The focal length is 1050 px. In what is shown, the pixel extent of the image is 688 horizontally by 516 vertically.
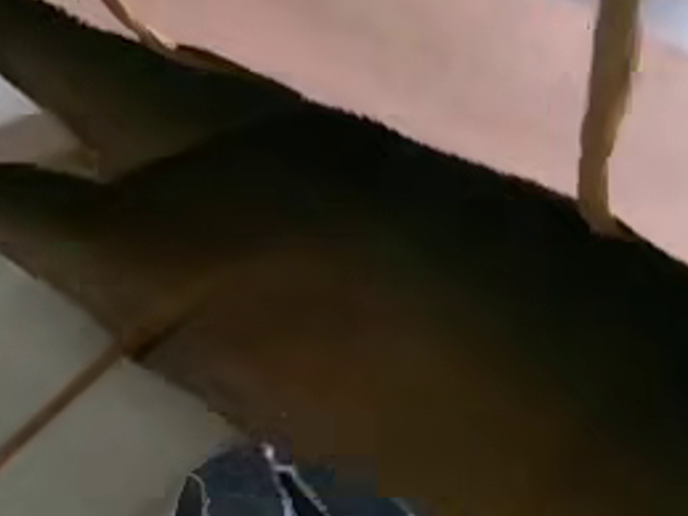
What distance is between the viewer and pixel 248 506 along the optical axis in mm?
75

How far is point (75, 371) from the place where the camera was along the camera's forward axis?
191 mm

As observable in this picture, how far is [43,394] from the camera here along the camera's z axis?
185 millimetres

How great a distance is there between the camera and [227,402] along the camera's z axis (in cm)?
19.3

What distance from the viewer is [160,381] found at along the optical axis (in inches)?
7.66

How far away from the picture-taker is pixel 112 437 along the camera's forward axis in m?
0.182
